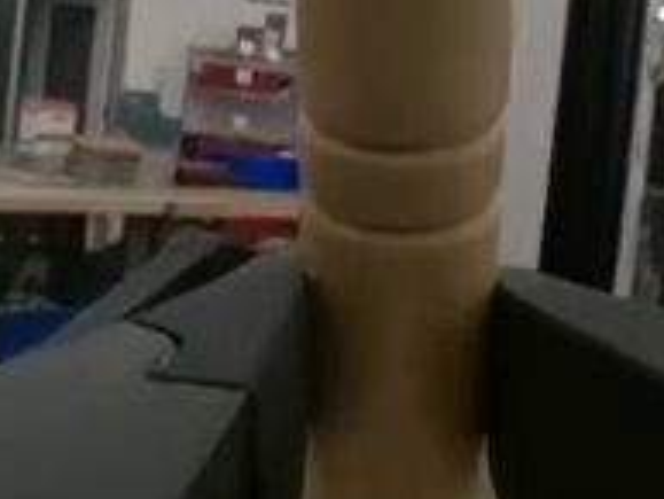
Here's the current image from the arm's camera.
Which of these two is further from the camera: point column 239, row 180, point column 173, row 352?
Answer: point column 239, row 180
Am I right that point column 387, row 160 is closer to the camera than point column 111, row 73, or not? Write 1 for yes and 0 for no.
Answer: 1
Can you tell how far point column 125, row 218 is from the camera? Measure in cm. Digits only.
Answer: 339.3
